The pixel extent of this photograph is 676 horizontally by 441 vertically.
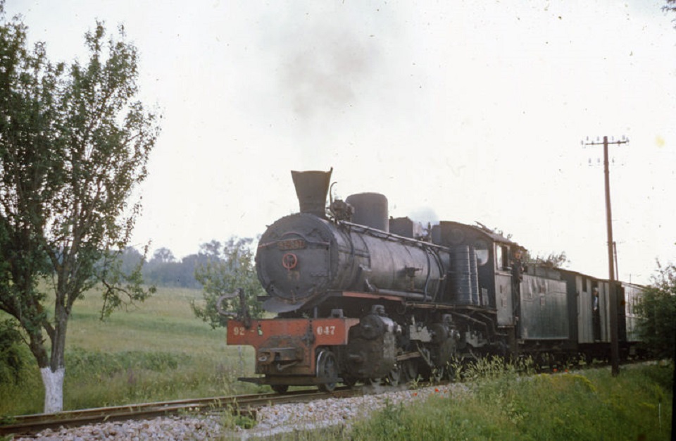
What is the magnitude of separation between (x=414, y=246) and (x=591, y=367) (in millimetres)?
11235

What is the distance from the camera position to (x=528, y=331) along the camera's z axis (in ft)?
60.0

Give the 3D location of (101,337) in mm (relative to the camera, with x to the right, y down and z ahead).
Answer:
(-12952, 6409, 32406)

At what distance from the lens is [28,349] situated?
602 inches

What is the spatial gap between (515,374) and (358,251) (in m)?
3.85

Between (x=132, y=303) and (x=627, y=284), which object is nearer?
(x=132, y=303)

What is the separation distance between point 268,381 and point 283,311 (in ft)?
4.39

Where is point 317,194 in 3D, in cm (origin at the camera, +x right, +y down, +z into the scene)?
(-42, -55, 1234)

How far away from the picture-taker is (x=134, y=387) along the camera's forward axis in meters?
14.2

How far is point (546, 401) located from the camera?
33.4 feet

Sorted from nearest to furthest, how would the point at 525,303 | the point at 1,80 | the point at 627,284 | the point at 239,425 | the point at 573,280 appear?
1. the point at 239,425
2. the point at 1,80
3. the point at 525,303
4. the point at 573,280
5. the point at 627,284

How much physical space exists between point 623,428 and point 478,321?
267 inches

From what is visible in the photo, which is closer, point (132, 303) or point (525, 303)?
point (132, 303)

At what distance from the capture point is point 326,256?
37.4 ft

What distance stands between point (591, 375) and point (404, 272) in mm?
6527

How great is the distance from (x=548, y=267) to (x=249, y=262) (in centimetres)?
1144

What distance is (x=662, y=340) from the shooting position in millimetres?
17703

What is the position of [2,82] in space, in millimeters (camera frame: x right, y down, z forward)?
(-6429, -2651, 11359)

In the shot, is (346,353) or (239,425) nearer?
(239,425)

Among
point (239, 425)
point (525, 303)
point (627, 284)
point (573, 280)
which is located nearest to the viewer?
point (239, 425)

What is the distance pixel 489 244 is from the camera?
16.8m

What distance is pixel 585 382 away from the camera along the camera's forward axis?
1277 centimetres

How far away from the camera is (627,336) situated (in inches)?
1041
